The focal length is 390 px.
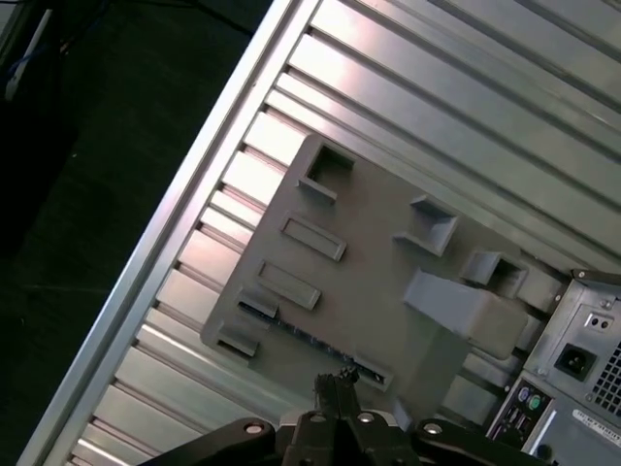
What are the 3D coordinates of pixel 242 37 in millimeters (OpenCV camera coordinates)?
(-196, -588, 1118)

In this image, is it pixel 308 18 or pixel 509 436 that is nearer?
pixel 509 436

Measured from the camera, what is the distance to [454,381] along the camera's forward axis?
34.6 centimetres

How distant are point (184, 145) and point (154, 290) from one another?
0.872 m

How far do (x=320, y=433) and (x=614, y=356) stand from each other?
0.282 metres

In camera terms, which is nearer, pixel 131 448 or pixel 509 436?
pixel 509 436

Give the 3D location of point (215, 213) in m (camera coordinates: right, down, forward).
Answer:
(-0.082, -0.022, 0.341)

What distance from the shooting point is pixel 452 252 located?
1.110 ft

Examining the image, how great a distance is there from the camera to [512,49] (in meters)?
0.342

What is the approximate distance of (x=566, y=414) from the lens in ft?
0.896

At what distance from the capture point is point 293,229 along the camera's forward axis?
32.6 centimetres

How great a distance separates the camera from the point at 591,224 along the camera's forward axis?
345 mm

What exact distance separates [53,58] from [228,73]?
457mm

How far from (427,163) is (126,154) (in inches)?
40.42

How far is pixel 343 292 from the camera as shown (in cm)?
33.6

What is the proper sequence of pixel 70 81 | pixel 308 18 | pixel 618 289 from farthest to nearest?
1. pixel 70 81
2. pixel 308 18
3. pixel 618 289

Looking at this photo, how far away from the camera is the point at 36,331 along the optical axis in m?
1.125

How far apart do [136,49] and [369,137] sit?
1075 mm

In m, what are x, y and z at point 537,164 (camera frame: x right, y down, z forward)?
(0.206, -0.066, 0.344)

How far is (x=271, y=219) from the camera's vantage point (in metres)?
0.333

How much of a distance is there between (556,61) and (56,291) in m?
1.284

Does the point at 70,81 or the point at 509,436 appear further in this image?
the point at 70,81

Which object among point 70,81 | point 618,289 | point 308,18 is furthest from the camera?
point 70,81
